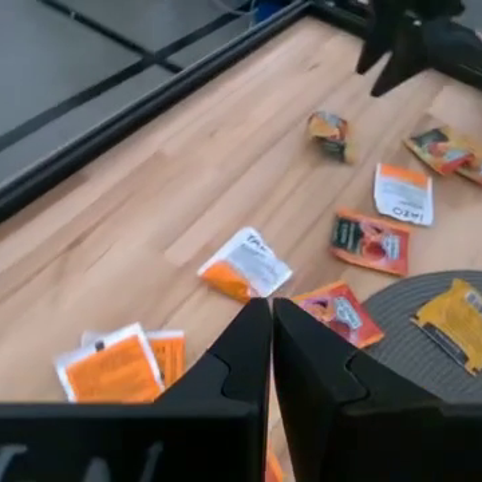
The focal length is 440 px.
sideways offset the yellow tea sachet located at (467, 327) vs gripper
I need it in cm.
19.5 cm to the right
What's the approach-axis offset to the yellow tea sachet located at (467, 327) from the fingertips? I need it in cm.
23.5 cm
